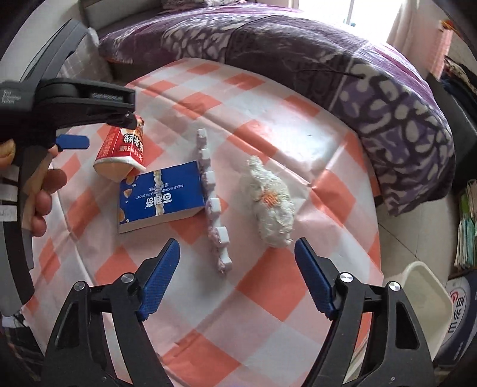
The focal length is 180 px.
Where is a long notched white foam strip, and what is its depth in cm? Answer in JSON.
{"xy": [213, 205], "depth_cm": 15.8}
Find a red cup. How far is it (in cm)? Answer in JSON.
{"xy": [122, 152], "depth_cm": 17.2}
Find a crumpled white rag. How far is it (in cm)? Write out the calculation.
Location: (270, 202)
Edges: (252, 206), (290, 196)
Apparent size = sqrt((290 - 252)^2 + (206 - 196)^2) = 39 px
Actual size ≈ 3.3 cm
Depth = focal length * actual size / apparent size = 180 * 3.3 / 39 = 15.2 cm
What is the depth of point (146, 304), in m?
0.061
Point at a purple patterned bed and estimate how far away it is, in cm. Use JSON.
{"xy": [298, 51], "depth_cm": 25.1}
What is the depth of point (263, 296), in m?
0.142
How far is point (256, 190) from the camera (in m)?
0.158
